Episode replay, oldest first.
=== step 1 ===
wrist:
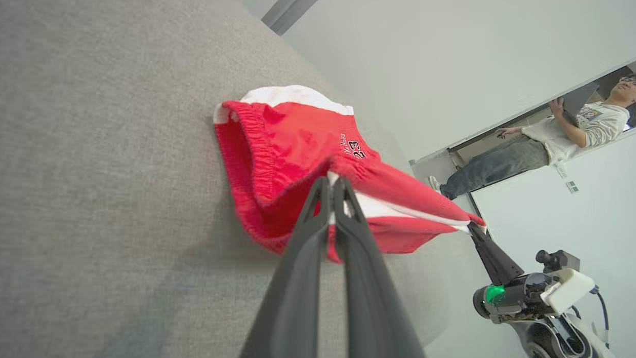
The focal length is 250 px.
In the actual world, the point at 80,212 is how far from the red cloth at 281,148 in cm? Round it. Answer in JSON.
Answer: {"estimate_cm": 15}
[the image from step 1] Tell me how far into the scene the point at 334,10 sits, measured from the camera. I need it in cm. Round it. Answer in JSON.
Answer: {"estimate_cm": 65}
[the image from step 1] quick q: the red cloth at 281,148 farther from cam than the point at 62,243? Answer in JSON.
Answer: {"estimate": true}
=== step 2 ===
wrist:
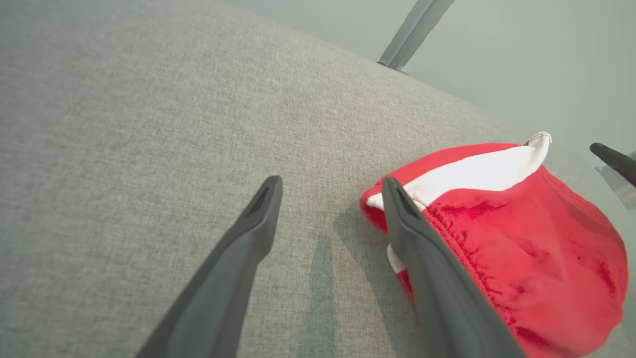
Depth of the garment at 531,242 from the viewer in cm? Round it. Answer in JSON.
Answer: {"estimate_cm": 19}
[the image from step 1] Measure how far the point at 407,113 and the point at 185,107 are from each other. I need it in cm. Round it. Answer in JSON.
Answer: {"estimate_cm": 99}
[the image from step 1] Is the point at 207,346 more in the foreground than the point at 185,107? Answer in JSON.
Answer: {"estimate": true}
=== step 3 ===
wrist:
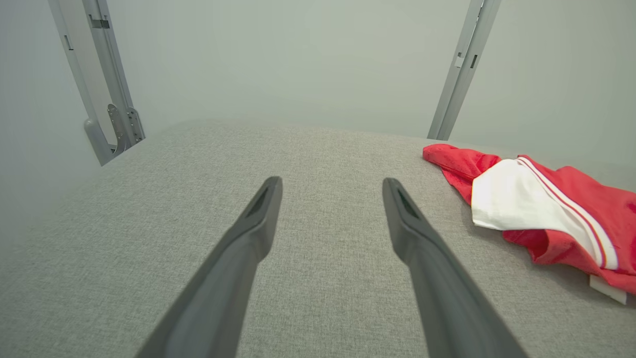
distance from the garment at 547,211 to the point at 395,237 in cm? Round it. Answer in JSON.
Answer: {"estimate_cm": 24}
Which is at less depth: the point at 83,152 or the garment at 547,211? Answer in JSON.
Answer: {"estimate": "garment at 547,211"}
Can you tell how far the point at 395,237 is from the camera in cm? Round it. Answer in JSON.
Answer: {"estimate_cm": 9}
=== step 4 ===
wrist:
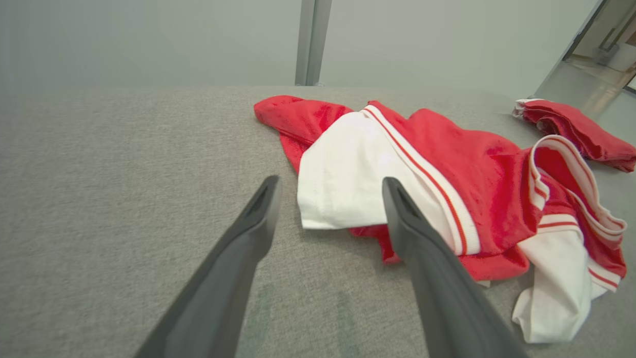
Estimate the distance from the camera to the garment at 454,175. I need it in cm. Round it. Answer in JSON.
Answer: {"estimate_cm": 18}
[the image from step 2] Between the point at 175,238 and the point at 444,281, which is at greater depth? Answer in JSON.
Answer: {"estimate": "point at 175,238"}
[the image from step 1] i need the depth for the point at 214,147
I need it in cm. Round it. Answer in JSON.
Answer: {"estimate_cm": 20}
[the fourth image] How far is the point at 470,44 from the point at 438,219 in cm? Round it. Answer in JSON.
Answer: {"estimate_cm": 86}
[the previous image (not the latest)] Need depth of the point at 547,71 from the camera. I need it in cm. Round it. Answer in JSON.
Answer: {"estimate_cm": 65}
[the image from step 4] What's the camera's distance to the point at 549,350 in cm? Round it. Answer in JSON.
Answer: {"estimate_cm": 16}
